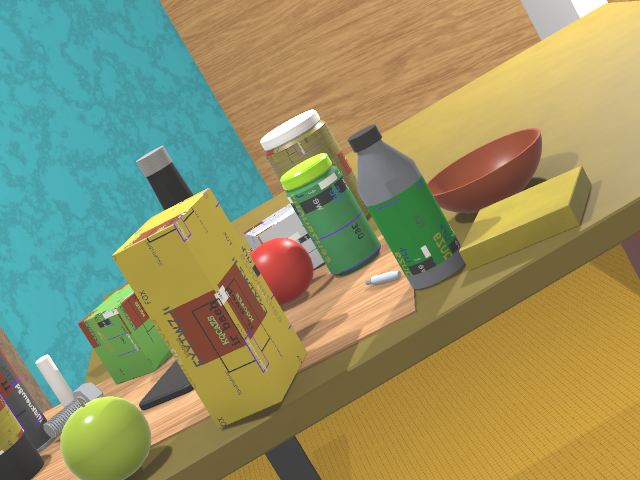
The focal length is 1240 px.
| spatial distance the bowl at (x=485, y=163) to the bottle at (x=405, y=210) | 0.3 metres |
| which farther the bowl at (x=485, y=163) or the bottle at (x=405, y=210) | the bowl |
